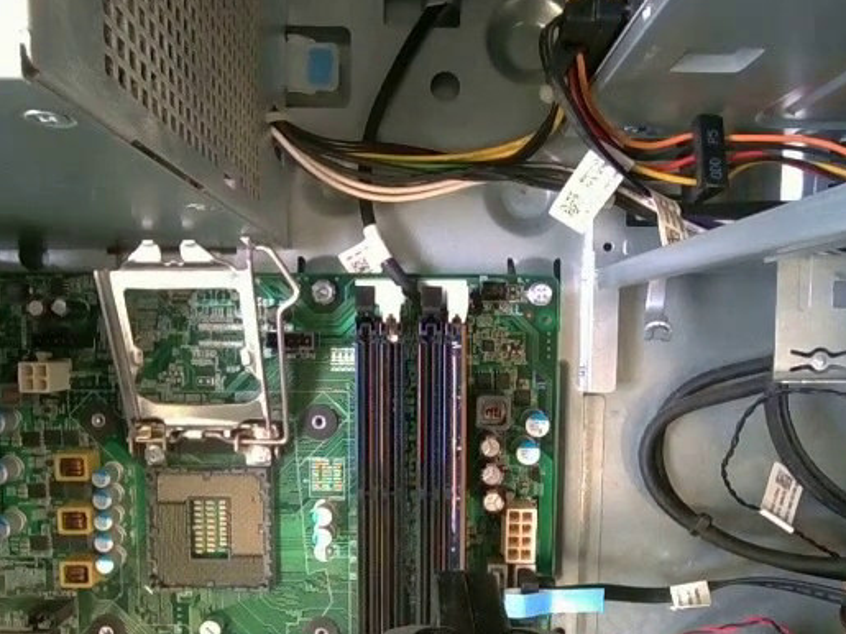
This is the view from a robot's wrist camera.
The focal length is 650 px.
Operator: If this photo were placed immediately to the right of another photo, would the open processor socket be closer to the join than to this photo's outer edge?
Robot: yes
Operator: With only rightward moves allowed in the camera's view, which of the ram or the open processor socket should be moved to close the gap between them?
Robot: the open processor socket
